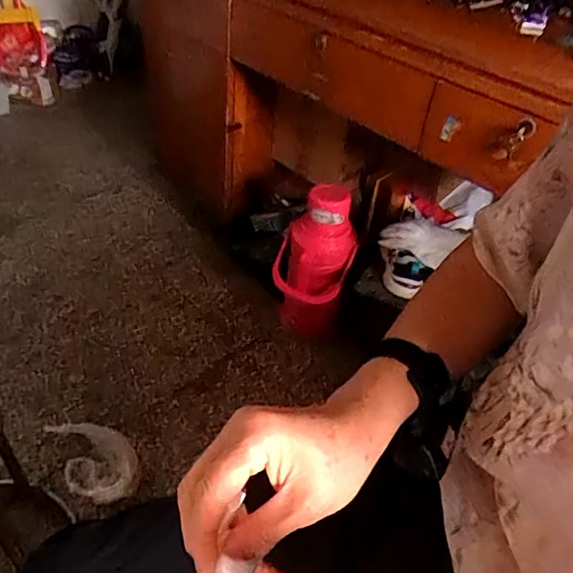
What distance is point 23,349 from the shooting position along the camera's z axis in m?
1.24

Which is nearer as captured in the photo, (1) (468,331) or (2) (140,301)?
(1) (468,331)

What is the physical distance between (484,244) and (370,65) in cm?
72.8

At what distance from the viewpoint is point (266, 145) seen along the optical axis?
1.47 meters

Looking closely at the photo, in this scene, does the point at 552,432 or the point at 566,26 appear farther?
the point at 566,26

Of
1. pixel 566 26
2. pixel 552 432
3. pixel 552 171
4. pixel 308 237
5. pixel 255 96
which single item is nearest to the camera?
pixel 552 432

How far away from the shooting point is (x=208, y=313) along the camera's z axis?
1.42 meters

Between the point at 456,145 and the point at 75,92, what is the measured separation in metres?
1.87

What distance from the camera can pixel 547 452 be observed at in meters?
0.28

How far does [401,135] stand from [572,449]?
3.315 ft

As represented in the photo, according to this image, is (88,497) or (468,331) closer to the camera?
(468,331)

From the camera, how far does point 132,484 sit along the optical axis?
1.01 metres

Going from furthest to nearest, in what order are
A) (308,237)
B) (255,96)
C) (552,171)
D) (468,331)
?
(255,96) → (308,237) → (468,331) → (552,171)

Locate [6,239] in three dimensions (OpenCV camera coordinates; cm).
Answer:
(-85.0, -14.2, 157.6)

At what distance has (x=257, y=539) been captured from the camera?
0.29m

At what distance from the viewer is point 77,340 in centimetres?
128.5

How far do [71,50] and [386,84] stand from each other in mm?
2028

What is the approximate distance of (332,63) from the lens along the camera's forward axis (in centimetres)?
96.9

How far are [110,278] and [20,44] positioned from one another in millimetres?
1367

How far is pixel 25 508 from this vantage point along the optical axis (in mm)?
1007

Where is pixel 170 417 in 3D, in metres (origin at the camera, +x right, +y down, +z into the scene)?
(-0.258, 0.290, 1.153)

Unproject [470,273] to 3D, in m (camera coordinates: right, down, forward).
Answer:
(0.147, -0.010, 0.414)

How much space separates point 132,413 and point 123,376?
4.37 inches
